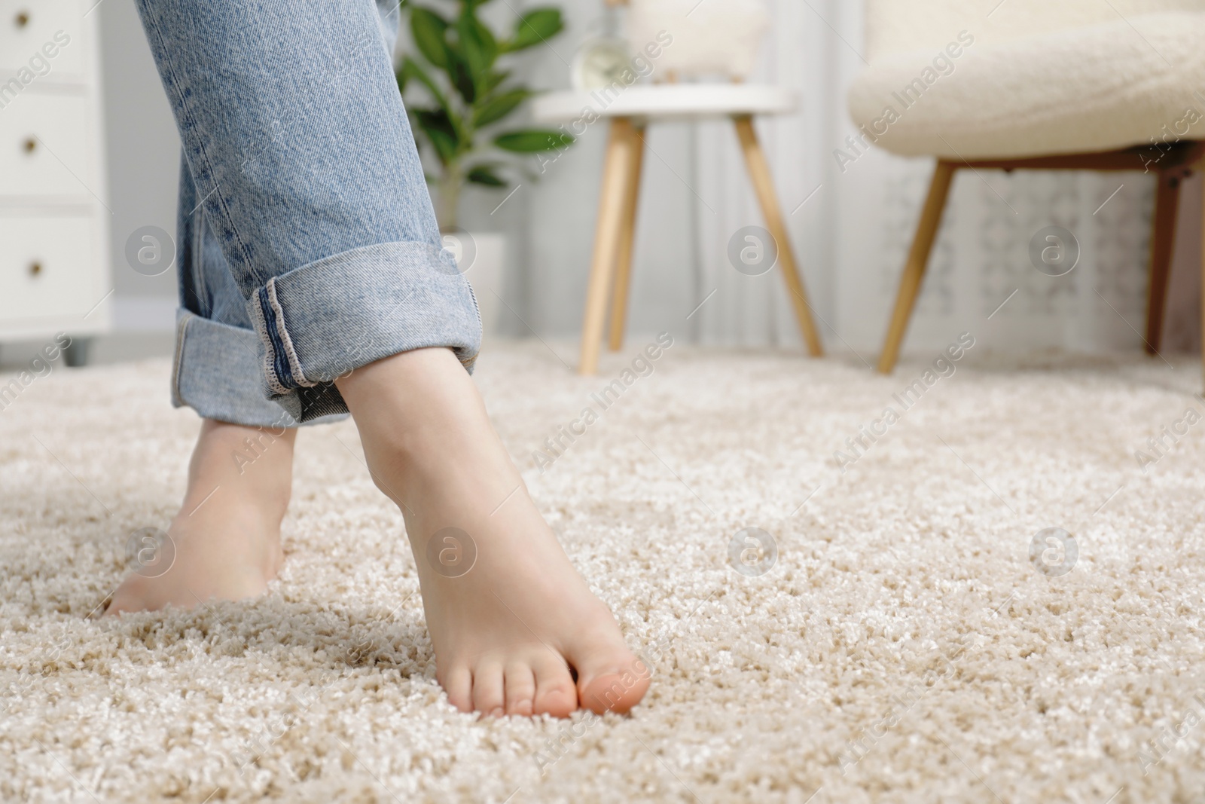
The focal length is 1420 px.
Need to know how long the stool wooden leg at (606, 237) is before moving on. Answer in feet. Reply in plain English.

I make the stool wooden leg at (606, 237) about 1.3 feet.

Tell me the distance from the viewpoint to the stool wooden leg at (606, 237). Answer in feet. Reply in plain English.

The camera is 7.1 feet from the stool wooden leg at (606, 237).

